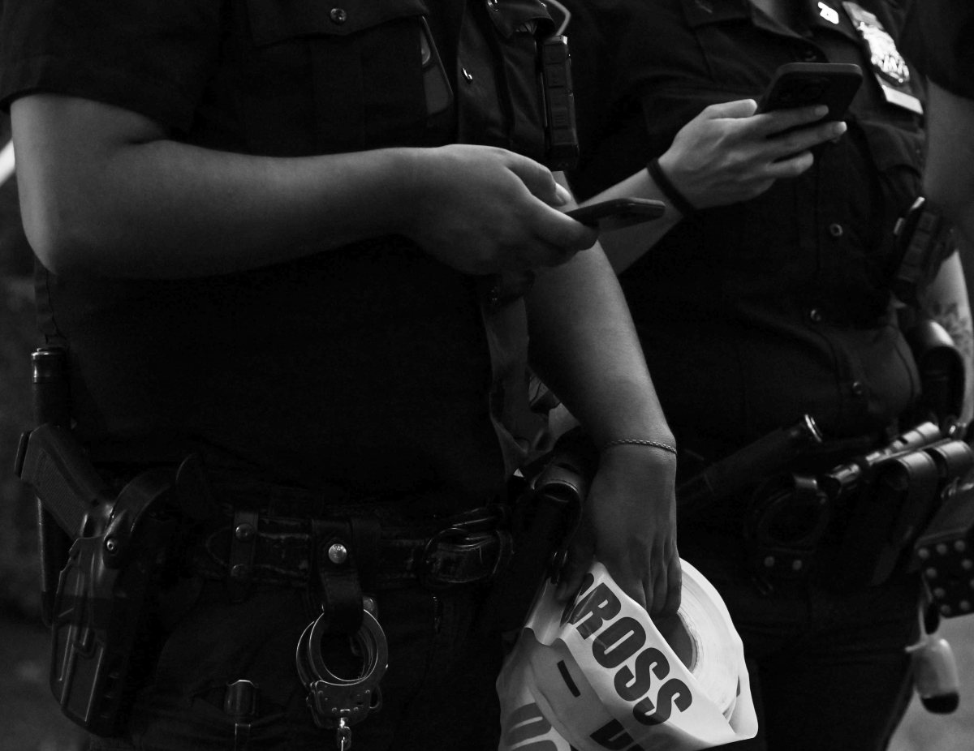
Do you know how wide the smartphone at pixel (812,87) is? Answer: About 0.2 feet
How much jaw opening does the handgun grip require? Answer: About 0.2 feet
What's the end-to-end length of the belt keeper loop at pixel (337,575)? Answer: About 0.3 feet
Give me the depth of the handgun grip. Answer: About 5.7 feet
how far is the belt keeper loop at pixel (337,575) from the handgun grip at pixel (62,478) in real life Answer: About 0.9 feet
